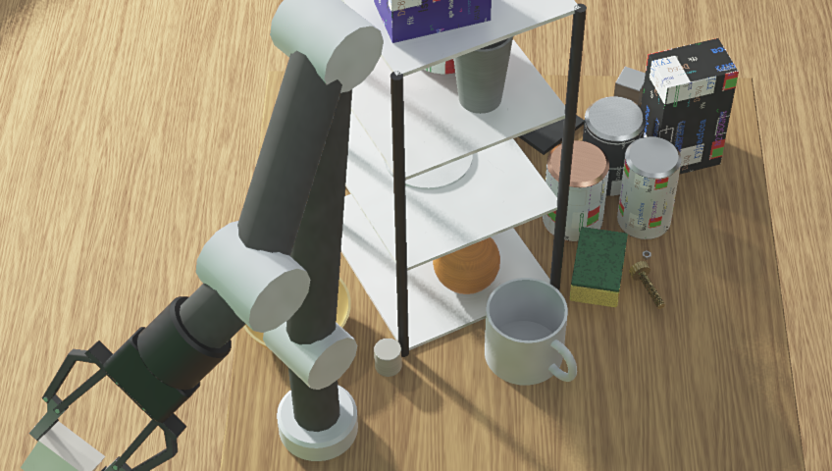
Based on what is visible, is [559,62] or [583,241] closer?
[583,241]

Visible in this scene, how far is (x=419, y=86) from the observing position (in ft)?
5.896

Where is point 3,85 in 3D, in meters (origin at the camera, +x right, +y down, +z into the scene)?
(-0.798, -0.289, 3.241)

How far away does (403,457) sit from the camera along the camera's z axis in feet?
6.109

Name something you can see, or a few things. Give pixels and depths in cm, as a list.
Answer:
- mug [527,321]: 197.4 cm
- can [581,188]: 197.2 cm

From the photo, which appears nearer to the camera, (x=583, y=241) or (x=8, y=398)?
(x=583, y=241)

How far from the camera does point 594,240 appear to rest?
6.586 feet

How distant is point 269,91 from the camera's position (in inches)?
87.41

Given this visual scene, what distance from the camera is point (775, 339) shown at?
6.429 ft

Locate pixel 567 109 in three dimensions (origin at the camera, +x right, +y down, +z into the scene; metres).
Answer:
(0.159, -0.132, 1.760)

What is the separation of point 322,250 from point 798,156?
5.565 feet

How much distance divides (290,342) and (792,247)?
147.8 centimetres

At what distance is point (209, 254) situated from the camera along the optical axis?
1433mm

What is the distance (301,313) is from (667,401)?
470mm

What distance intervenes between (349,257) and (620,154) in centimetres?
35.2

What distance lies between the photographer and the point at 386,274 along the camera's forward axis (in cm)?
201.8

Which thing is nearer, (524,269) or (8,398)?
(524,269)

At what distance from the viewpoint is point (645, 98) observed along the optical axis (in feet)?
6.789
